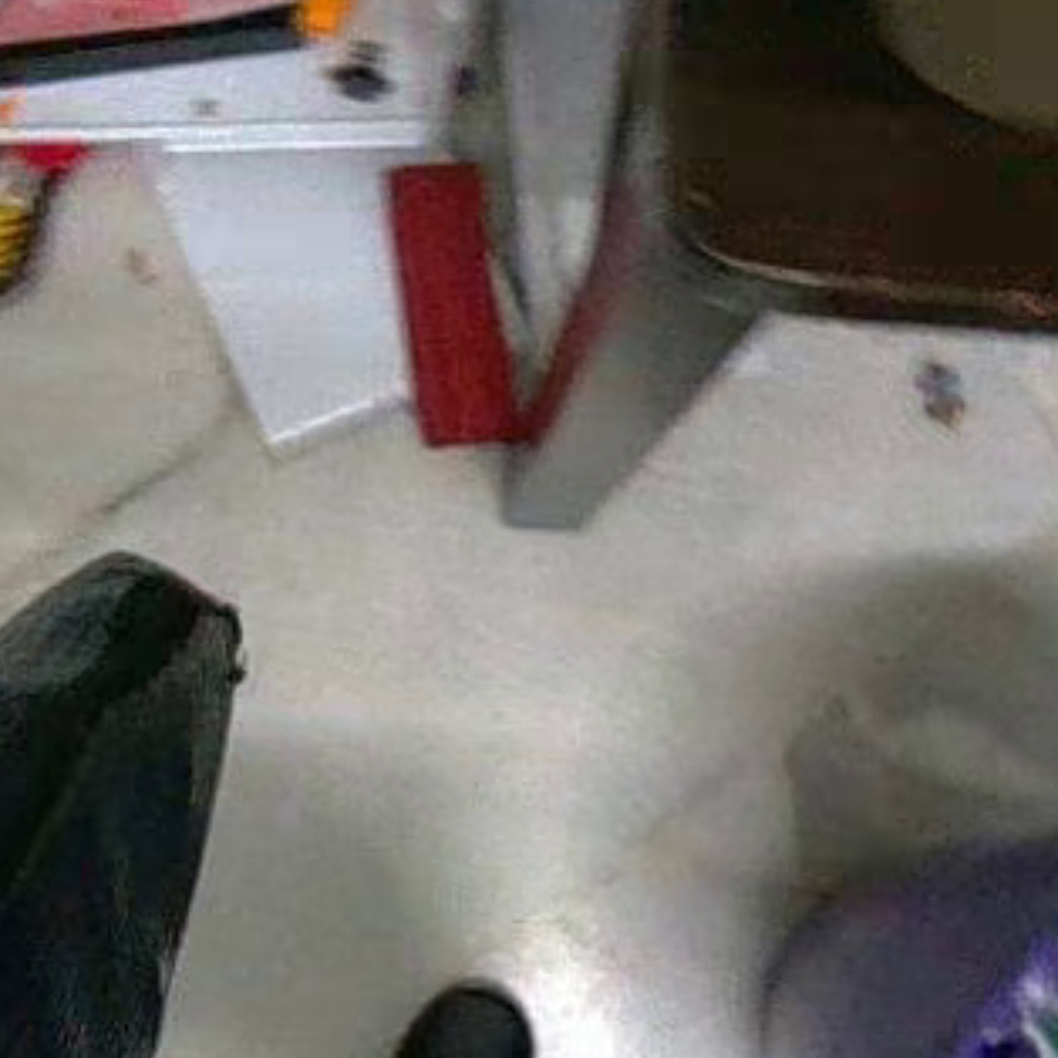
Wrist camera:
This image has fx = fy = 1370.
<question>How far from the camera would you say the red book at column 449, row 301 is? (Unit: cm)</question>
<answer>67.6 centimeters</answer>
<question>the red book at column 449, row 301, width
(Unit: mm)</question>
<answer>47 millimeters</answer>
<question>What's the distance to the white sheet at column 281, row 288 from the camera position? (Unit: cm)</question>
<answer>67.9 centimeters</answer>
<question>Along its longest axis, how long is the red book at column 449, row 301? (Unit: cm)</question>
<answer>13.9 centimeters</answer>
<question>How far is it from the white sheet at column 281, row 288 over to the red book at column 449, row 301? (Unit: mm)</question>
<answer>85 millimeters</answer>
